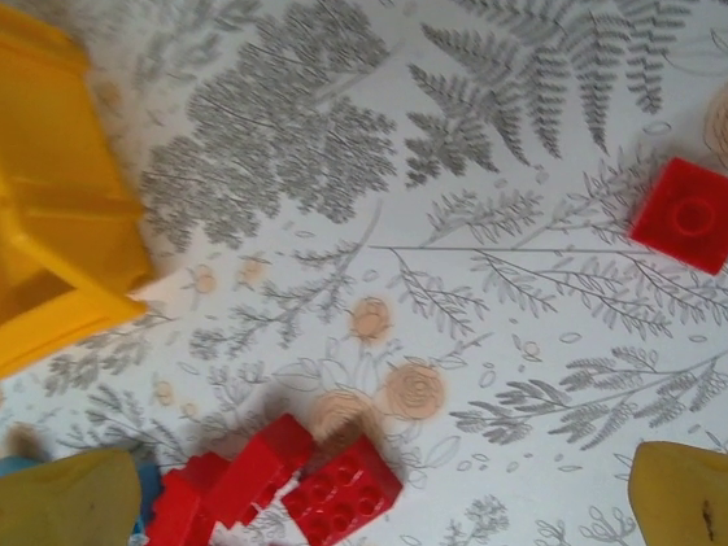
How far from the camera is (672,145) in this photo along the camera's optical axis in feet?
0.634

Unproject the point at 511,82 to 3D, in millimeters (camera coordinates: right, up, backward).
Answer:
(63, 81, -212)

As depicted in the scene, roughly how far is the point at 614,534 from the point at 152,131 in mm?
296

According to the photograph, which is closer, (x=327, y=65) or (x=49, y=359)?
(x=327, y=65)

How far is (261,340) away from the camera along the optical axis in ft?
0.852

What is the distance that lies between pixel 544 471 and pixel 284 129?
0.650 ft

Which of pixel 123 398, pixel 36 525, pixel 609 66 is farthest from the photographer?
pixel 123 398

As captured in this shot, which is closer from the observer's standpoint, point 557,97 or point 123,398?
point 557,97

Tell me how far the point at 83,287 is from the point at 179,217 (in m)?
0.062

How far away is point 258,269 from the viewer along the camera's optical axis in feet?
0.846

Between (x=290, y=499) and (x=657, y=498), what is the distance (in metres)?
0.188

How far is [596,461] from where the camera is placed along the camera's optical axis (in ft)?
0.688

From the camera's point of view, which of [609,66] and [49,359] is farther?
[49,359]

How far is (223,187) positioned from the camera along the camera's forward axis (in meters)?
0.262

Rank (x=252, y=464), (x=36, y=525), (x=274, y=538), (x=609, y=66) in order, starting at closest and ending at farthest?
(x=36, y=525), (x=609, y=66), (x=252, y=464), (x=274, y=538)

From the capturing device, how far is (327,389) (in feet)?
0.817

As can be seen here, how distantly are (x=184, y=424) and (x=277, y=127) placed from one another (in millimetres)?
167

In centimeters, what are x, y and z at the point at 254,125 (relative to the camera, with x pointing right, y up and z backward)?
(-5.4, 7.4, -25.4)

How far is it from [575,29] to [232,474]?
24.3 cm

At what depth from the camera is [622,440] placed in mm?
206

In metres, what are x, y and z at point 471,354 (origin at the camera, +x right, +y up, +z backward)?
(0.048, -0.036, -0.225)

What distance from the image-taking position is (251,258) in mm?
259

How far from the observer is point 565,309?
0.210m
